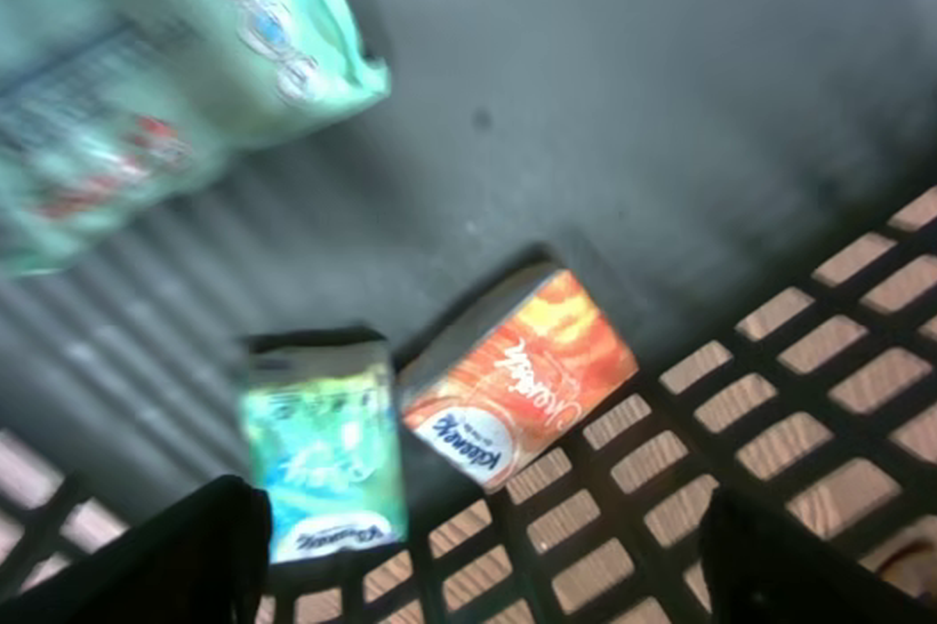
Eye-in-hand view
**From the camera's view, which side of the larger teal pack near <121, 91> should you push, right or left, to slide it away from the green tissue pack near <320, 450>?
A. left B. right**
B

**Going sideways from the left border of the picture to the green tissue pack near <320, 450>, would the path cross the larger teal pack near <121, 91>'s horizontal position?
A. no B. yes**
B

